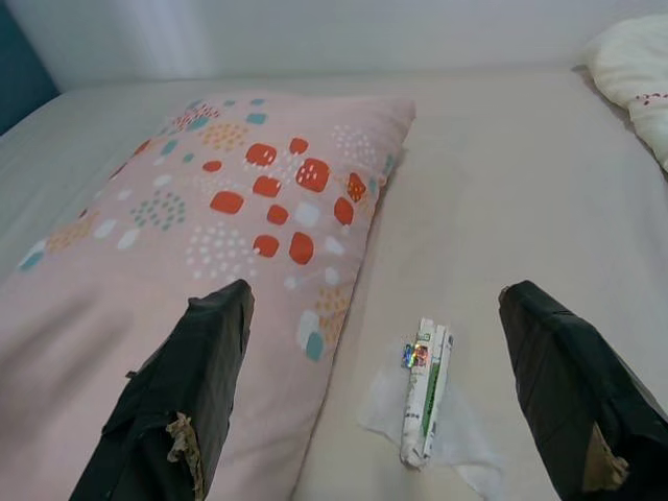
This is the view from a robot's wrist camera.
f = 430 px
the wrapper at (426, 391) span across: 1.2 inches
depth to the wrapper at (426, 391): 15.4 inches
